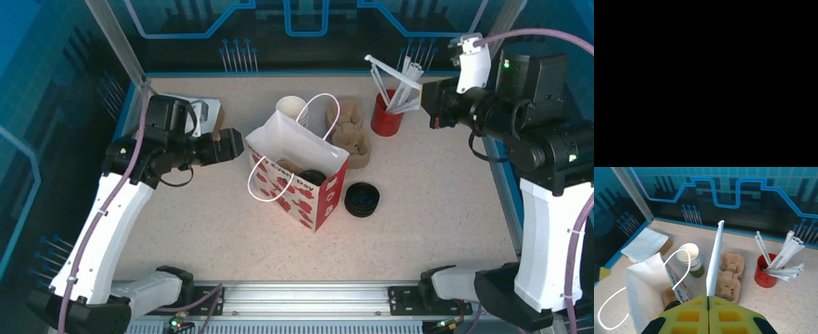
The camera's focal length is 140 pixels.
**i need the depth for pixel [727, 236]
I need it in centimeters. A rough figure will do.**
77 centimetres

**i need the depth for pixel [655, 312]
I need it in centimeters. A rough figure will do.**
45 centimetres

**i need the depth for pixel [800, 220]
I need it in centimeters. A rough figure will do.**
58 centimetres

